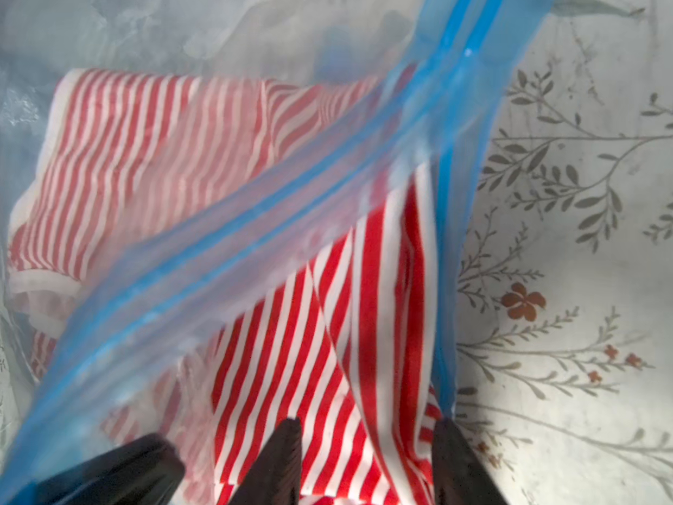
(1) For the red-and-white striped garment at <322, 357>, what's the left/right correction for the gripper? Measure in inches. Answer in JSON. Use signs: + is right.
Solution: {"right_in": -1}
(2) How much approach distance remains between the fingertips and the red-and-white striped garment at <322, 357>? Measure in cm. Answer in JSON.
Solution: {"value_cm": 7}
